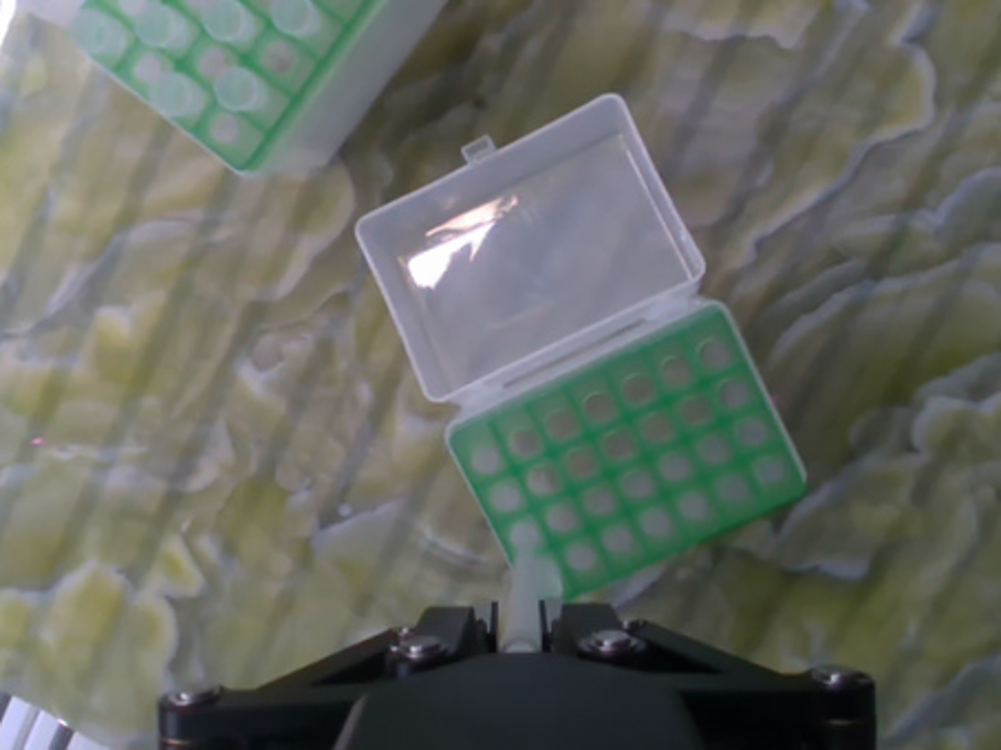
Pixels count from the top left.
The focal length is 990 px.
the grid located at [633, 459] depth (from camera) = 39.7 centimeters
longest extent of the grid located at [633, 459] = 12.1 centimeters
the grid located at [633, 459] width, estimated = 8.2 centimeters
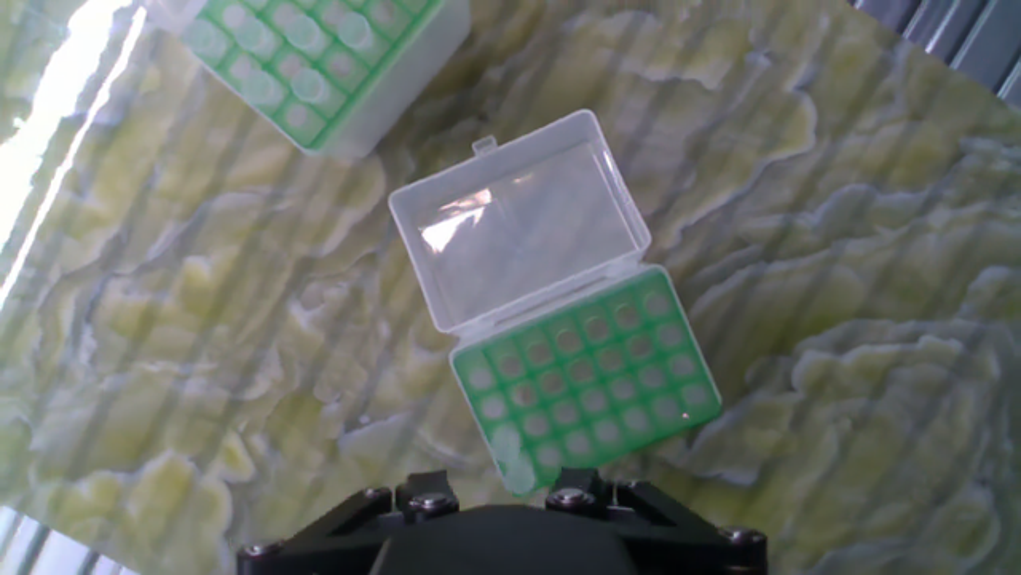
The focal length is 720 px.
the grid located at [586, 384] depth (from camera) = 38.0 centimeters
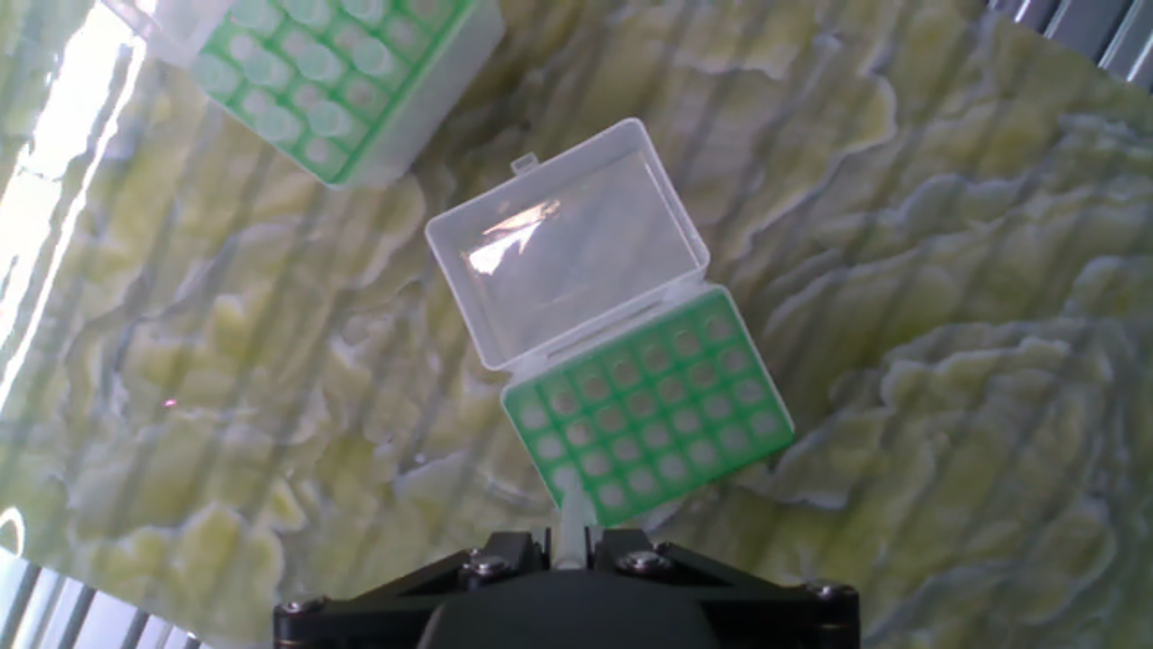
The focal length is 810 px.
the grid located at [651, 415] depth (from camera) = 39.9 centimeters
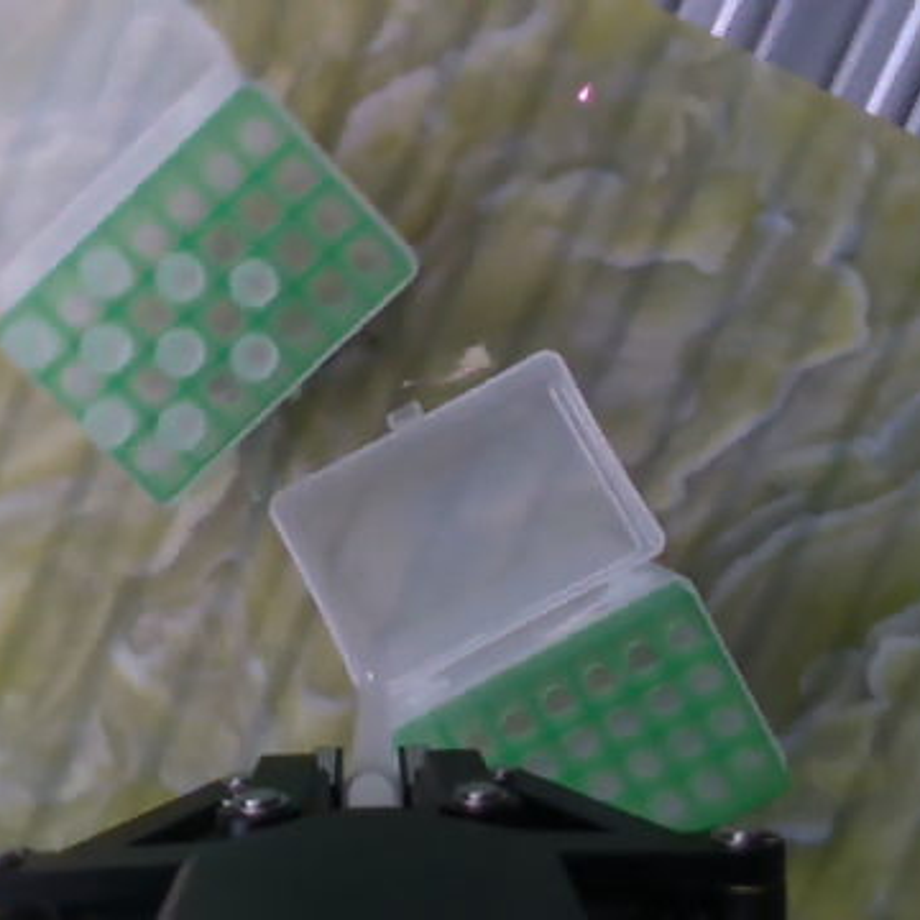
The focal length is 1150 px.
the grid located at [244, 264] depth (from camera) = 38.0 centimeters
